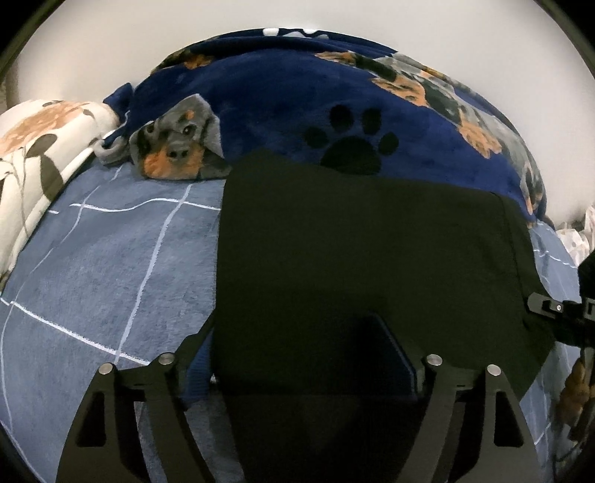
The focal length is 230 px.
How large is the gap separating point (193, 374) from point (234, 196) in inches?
4.16

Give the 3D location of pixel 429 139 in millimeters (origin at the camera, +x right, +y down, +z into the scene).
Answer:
(120, -103, 165)

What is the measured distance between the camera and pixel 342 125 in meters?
0.162

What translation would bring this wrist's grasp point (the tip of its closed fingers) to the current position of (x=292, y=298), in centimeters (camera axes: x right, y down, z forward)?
(-0.2, -1.2, -2.0)

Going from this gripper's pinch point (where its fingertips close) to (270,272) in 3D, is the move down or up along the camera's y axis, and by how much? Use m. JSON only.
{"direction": "up", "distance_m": 0.024}

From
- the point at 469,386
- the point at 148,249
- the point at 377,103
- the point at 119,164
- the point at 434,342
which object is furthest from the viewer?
the point at 119,164

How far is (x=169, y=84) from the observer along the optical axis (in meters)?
0.188

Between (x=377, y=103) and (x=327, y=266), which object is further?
(x=377, y=103)

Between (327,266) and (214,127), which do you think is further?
(214,127)

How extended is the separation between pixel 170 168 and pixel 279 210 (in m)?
0.126

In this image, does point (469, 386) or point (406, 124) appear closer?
point (469, 386)

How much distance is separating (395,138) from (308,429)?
0.696 ft

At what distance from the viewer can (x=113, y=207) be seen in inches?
5.90

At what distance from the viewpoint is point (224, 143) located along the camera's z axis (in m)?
0.165

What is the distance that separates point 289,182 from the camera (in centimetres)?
14.4

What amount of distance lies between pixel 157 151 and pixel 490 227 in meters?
0.313

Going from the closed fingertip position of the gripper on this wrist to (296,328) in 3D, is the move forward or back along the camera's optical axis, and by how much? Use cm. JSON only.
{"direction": "back", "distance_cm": 2.7}

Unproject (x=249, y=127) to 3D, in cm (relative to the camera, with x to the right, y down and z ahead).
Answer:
(-3.9, -10.0, 16.1)

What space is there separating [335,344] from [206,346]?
0.059 meters

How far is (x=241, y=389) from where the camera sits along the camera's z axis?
3.48 inches

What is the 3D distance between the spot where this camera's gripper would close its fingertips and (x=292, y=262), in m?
0.031

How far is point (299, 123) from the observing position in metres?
0.162

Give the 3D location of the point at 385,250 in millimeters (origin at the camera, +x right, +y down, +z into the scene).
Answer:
(54, -1, 134)

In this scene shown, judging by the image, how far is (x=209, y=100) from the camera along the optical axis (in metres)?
0.153

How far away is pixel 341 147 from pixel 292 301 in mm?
132

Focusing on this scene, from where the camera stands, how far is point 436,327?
0.365 ft

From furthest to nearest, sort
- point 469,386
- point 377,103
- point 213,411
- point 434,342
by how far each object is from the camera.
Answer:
point 377,103 → point 434,342 → point 213,411 → point 469,386
